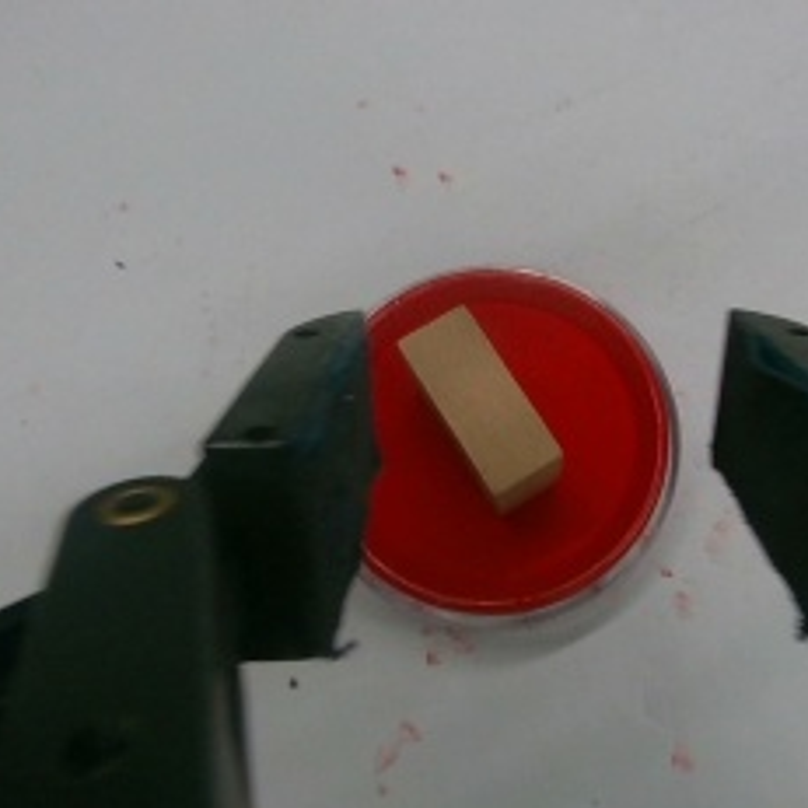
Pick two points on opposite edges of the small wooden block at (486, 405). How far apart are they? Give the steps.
Real span ~ 1.5 cm
Opposite edges: (449, 429), (517, 386)
Span in the image = sqrt((517 - 449)**2 + (429 - 386)**2) = 80 px
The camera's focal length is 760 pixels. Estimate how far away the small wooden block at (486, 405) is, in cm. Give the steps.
Depth = focal length * real span / span in the image = 760 * 1.5 / 80 = 14.2 cm
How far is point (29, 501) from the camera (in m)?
0.173
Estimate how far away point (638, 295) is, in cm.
18.7
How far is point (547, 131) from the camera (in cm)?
20.1
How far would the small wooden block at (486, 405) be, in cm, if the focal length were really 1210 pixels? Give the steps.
Depth = focal length * real span / span in the image = 1210 * 1.5 / 80 = 22.7 cm
